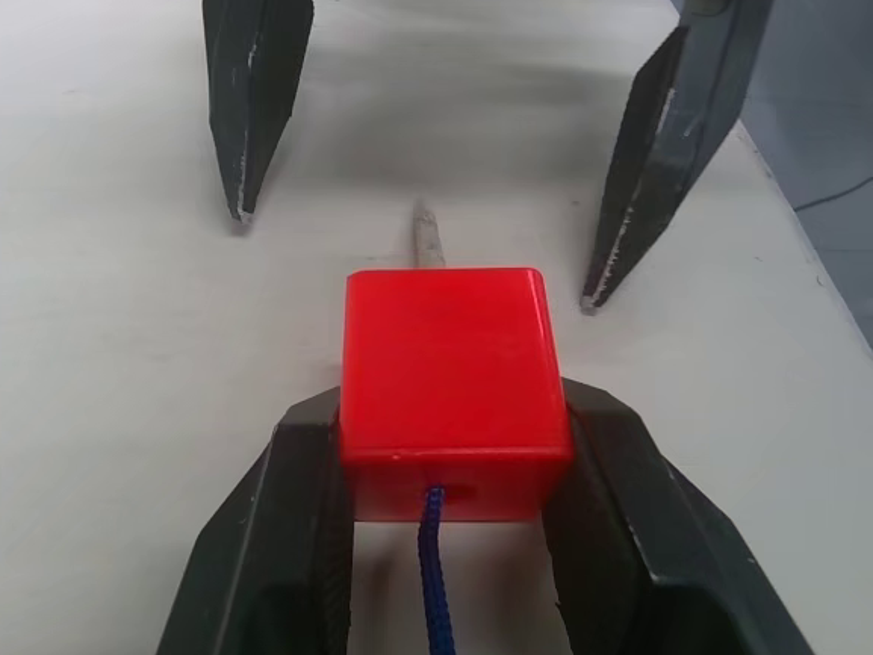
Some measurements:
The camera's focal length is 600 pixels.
Prompt: Determine the physical width of the red block located at (453,371). In cm, please.
Response: about 2.9 cm

